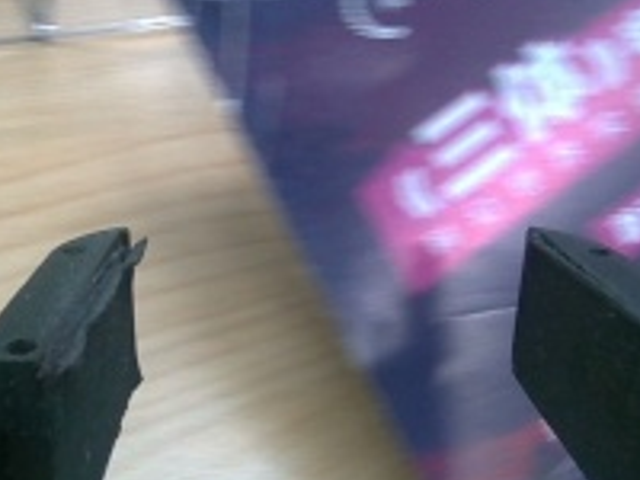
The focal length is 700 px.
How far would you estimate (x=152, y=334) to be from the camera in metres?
0.17

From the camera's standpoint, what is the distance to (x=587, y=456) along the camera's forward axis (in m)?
0.09

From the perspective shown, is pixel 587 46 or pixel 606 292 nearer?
pixel 606 292

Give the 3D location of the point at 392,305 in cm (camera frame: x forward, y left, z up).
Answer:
(14.5, -1.4, -1.4)

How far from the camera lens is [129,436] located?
5.86 inches

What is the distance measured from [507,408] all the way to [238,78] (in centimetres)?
8.9

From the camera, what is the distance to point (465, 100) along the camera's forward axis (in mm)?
150

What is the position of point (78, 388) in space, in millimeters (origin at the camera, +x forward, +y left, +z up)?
(73, 26, -16)

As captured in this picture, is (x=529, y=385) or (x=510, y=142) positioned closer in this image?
(x=529, y=385)

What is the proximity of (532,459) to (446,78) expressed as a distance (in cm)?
8.0

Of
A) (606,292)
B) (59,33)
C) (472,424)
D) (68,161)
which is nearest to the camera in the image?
(606,292)

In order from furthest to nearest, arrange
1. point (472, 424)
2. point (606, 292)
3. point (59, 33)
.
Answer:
point (59, 33)
point (472, 424)
point (606, 292)

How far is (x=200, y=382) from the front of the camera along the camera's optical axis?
0.16 m

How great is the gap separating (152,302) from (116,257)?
0.275ft

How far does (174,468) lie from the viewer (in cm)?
14.8

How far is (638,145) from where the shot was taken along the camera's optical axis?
0.484ft

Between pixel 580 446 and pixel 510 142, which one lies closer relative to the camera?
pixel 580 446

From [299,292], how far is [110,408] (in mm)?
104

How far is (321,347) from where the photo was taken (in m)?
0.18

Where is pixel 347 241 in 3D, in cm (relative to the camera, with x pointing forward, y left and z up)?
(14.7, -0.5, 0.0)

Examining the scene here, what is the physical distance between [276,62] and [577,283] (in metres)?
0.09

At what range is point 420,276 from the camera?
146 millimetres
